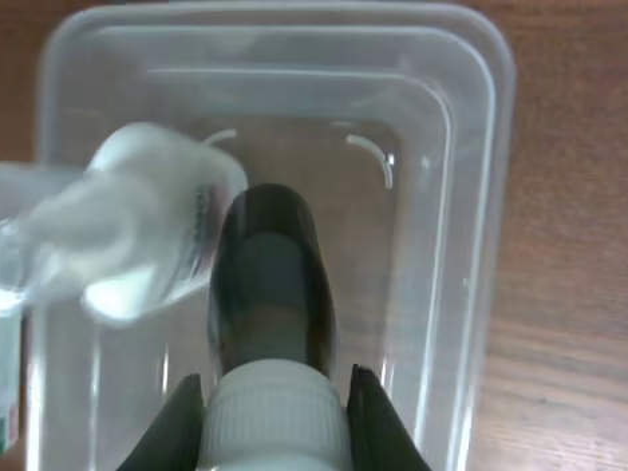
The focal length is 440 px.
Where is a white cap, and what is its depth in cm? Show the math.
Position in the image: (276, 430)
Edges: (205, 420), (346, 420)
Size in the image = 346 - 205 = 141 px
Physical size ≈ 2.3 cm
Distance from the camera = focal length * physical size / size in the image = 440 * 2.3 / 141 = 7.2 cm
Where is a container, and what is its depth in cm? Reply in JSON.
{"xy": [348, 92], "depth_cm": 21.2}
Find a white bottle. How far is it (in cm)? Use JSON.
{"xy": [113, 242], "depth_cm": 10.9}
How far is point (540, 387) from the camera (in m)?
0.204
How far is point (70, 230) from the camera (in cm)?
9.9
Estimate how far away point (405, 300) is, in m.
0.214
